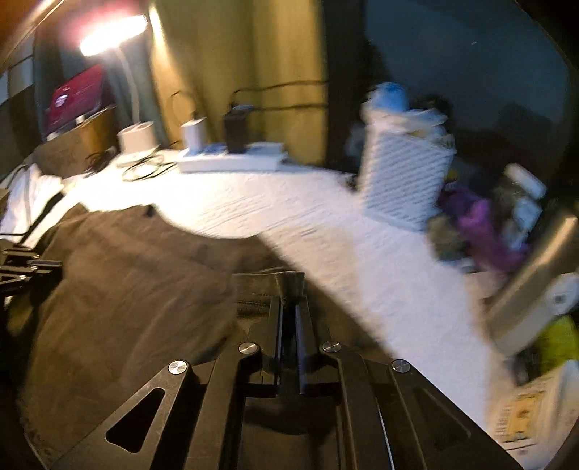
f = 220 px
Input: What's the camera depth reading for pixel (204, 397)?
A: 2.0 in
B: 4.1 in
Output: A
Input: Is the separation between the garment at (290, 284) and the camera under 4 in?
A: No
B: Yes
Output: A
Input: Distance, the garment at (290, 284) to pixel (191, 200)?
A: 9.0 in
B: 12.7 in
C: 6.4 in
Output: A
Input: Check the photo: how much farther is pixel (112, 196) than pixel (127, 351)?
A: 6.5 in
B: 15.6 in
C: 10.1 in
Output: A
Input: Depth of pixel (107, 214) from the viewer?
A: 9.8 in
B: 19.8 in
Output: A
